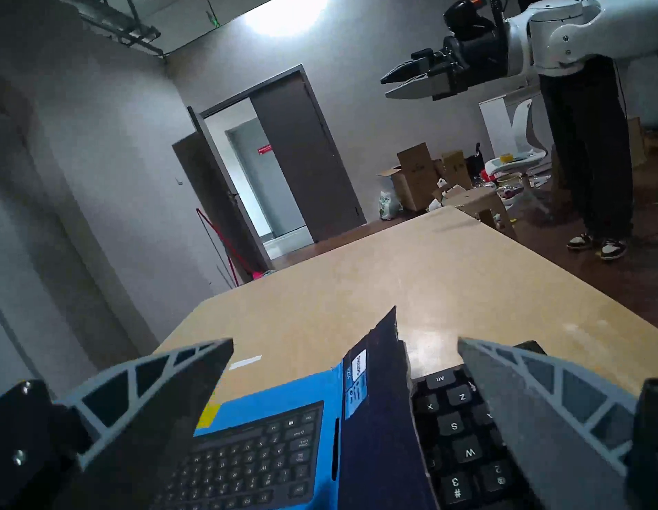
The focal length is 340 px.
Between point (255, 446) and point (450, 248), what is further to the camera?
point (450, 248)

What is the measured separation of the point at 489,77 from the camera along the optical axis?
414mm

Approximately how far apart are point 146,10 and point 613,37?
7325mm

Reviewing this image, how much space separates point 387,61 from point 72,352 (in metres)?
4.192

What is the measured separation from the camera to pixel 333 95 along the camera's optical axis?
4.073 meters

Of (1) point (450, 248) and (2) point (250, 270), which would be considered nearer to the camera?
(1) point (450, 248)

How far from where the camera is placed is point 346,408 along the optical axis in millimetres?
197

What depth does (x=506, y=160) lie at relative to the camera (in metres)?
2.378

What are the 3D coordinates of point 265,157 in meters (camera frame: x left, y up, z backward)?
(1.103, 1.664, -5.722)

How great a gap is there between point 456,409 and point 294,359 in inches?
8.45

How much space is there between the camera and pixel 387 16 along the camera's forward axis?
3.723 meters

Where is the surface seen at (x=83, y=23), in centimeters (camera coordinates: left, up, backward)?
(226.4, 208.0, -255.4)

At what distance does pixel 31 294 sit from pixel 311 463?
206.4 centimetres

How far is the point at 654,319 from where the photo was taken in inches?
38.59

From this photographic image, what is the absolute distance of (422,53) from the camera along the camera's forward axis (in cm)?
47.8

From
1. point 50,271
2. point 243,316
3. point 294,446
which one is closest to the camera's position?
point 294,446

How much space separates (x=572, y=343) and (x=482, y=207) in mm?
1713

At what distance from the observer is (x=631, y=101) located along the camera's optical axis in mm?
2763

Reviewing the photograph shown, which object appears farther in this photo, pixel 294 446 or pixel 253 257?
pixel 253 257

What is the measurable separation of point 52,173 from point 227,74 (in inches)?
116.54

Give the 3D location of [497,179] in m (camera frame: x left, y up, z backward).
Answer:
(-1.675, 0.751, -3.169)

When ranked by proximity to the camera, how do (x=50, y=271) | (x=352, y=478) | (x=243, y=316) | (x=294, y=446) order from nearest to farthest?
(x=352, y=478), (x=294, y=446), (x=243, y=316), (x=50, y=271)

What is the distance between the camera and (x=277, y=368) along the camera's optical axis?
353 millimetres
